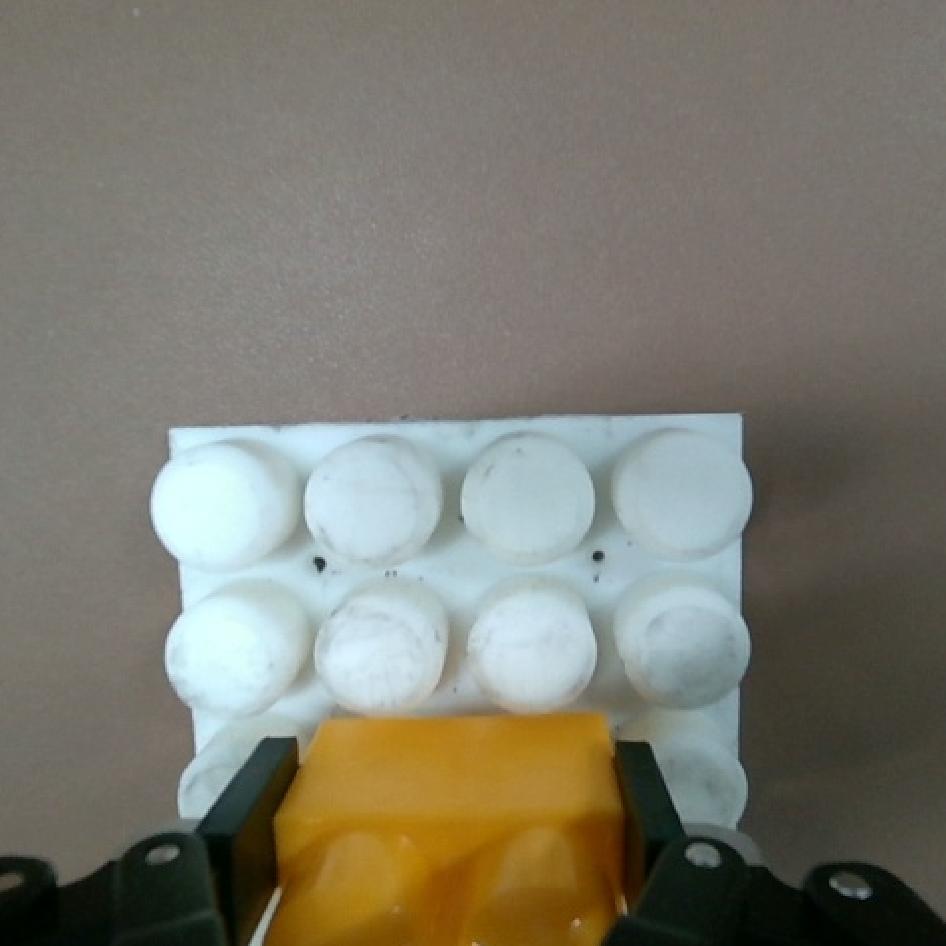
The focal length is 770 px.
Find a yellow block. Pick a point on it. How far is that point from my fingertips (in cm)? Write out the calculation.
Where the fingertips would meet: at (455, 775), depth ≈ 16.4 cm
Yellow block: at (439, 833), depth ≈ 12.9 cm
Ahead = object depth - fingertip depth = 12.9 - 16.4 = -3.5 cm
Right of the fingertips ≈ -0.1 cm
Down from the fingertips ≈ -0.3 cm
Distance = sqrt(ahead^2 + right^2 + down^2) = sqrt((-3.5)^2 + (-0.1)^2 + (-0.3)^2) = 3.5 cm
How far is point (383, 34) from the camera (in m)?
0.164
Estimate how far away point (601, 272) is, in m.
0.171
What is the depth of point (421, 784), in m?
0.140
